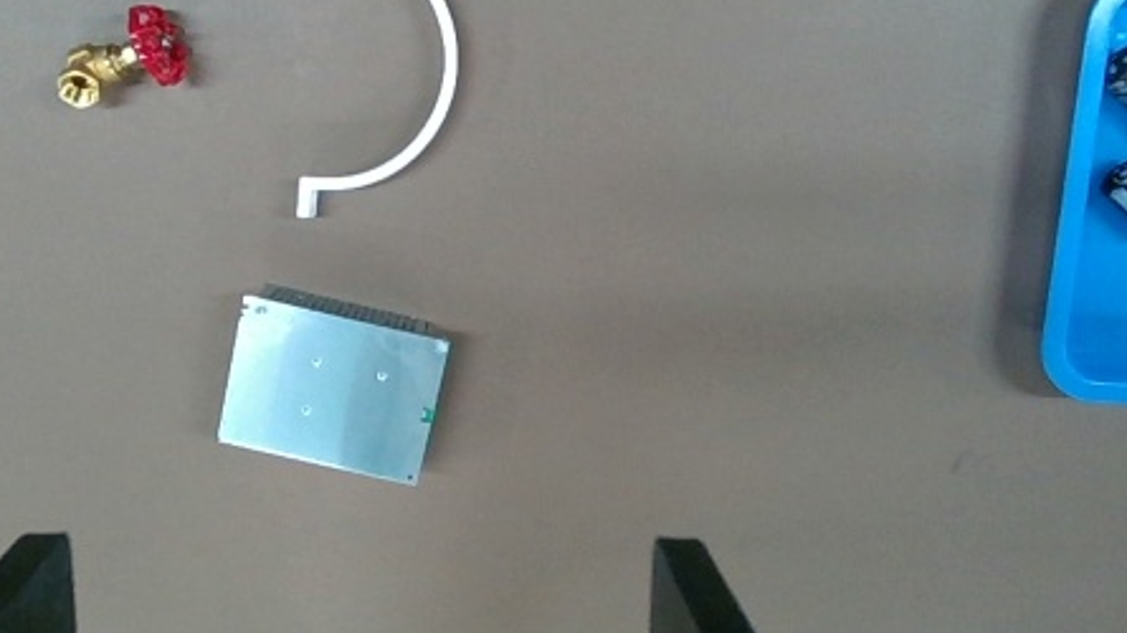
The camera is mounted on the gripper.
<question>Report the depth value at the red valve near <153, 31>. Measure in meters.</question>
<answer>0.582 m</answer>
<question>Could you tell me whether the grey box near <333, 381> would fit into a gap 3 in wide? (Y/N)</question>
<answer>N</answer>
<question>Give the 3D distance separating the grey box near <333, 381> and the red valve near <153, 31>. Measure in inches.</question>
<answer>9.4 in</answer>
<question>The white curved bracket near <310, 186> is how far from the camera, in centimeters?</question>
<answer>60.7 cm</answer>
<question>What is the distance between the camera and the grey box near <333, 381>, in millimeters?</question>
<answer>611 mm</answer>
